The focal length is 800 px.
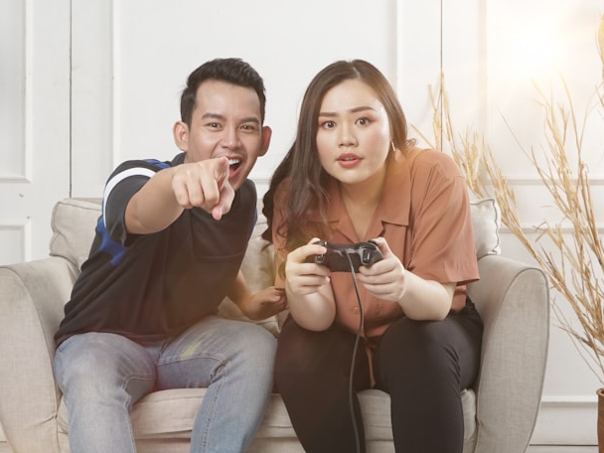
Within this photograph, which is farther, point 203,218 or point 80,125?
point 80,125

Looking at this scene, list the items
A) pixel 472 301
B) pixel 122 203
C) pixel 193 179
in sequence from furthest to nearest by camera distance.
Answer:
pixel 472 301 > pixel 122 203 > pixel 193 179

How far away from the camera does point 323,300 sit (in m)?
1.61

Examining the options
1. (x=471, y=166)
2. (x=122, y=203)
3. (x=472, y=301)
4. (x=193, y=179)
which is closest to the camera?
(x=193, y=179)

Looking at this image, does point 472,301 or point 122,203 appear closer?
point 122,203

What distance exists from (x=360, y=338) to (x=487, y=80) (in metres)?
1.23

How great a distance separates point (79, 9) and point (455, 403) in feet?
5.89

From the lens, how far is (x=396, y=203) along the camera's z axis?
1.68 metres

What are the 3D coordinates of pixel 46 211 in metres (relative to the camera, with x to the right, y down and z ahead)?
(-0.82, -0.05, 2.57)

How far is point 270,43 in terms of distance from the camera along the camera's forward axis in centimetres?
256

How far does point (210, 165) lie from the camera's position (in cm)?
122

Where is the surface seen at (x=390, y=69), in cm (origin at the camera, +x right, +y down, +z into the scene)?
(28, -51, 257)

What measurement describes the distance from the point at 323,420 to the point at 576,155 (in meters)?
1.45

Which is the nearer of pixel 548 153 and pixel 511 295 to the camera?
pixel 511 295

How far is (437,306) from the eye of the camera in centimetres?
153

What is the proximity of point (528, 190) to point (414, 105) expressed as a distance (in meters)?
0.45

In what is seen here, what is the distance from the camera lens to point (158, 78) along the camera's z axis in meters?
2.56

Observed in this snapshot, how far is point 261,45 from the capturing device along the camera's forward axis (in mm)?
2556

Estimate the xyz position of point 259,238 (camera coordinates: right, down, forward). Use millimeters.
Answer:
(-110, 32, 2095)

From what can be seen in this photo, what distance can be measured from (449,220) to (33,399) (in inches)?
36.5

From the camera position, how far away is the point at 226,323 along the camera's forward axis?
174cm

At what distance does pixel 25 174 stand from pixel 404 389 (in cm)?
160

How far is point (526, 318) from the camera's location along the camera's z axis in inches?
65.6
